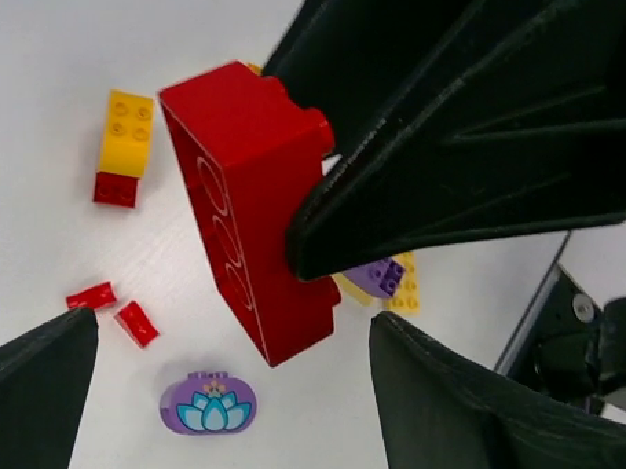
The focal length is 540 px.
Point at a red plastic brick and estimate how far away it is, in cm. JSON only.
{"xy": [249, 149], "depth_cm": 9.0}
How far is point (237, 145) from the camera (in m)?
0.091
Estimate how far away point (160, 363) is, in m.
0.392
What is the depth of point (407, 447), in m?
0.112
